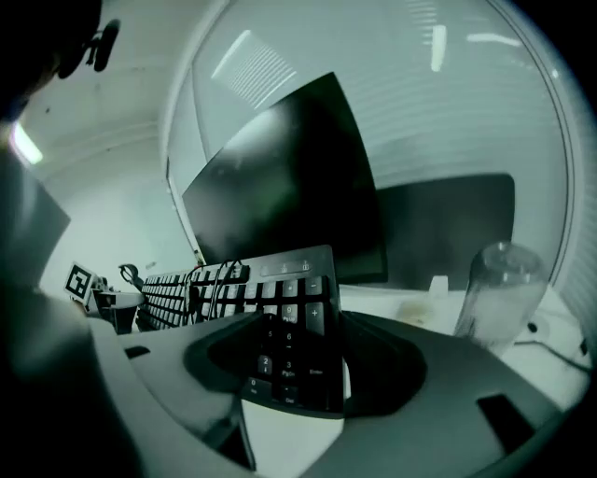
I need the actual distance from pixel (x=401, y=209) to pixel (x=267, y=147), not the on-screen one. (in centimetres)
Answer:
26.7 centimetres
How far is pixel (x=188, y=165) from me, looking through this camera? (in centimetres)
Answer:
90.0 centimetres
How far from the camera would you say pixel (x=401, y=209) is? (in centimetres)
Answer:
21.8 centimetres
